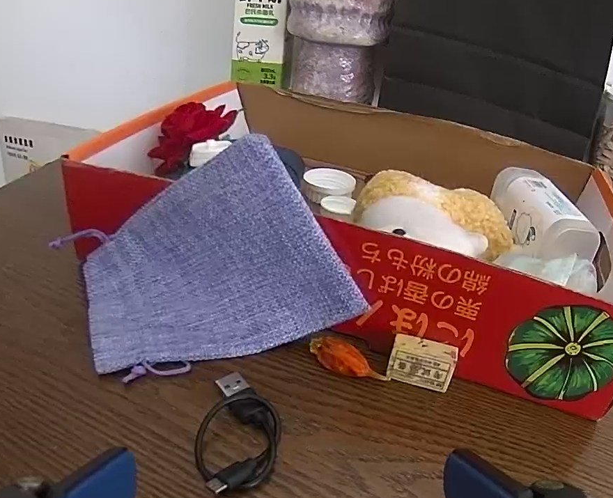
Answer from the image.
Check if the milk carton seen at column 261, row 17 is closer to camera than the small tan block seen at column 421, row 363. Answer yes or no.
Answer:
no
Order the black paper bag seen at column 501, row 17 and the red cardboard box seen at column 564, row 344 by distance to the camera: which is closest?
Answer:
red cardboard box
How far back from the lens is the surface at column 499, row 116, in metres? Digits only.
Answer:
0.565
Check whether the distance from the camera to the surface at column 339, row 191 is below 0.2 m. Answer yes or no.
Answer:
no
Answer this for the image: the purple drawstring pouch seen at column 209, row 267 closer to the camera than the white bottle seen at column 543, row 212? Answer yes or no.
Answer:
yes
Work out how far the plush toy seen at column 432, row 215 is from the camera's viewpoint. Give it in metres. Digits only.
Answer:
0.264
